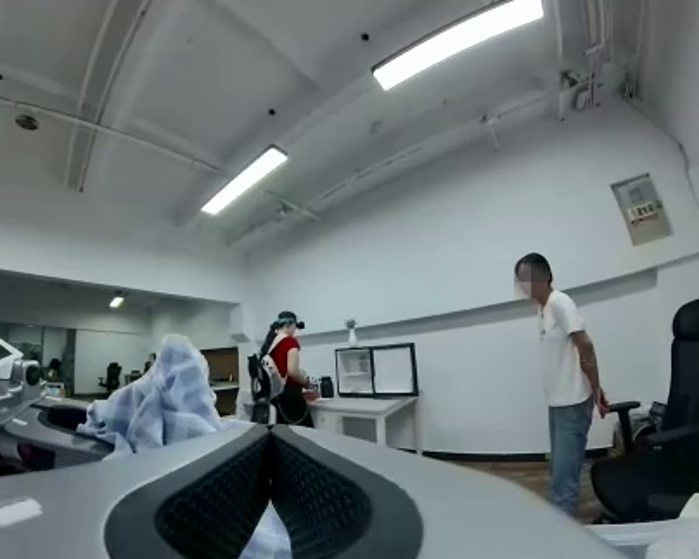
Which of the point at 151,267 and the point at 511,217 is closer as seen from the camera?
the point at 511,217

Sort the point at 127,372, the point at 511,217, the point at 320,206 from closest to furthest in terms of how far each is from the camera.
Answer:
the point at 511,217 → the point at 320,206 → the point at 127,372

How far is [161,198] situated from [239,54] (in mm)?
2214

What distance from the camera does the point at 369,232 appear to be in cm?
296.3

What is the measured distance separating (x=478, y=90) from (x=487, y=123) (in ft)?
1.19

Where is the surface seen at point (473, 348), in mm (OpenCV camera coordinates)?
(1125, 597, 2323)

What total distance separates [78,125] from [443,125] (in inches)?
132.03

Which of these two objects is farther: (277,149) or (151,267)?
(151,267)

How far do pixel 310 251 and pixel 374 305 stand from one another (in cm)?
113.5

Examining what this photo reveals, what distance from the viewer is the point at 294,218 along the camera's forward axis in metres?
3.48

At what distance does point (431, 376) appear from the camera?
97.18 inches

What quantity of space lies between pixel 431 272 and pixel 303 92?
200.0 centimetres

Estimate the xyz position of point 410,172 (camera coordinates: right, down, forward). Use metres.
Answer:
(0.685, -1.133, 2.784)

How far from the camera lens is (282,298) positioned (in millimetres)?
3530

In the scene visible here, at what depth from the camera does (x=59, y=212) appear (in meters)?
1.77

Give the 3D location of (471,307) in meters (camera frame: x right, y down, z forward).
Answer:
(1.092, 0.234, 2.351)

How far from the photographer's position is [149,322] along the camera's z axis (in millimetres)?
4299

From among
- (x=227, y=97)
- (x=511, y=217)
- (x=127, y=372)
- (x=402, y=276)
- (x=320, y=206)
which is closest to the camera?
(x=227, y=97)

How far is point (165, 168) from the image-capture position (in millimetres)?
2374

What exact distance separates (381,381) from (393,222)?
160.4 centimetres

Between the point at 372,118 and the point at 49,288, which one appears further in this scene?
the point at 49,288

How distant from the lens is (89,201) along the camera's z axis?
2097mm

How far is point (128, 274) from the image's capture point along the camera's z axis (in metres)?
2.44
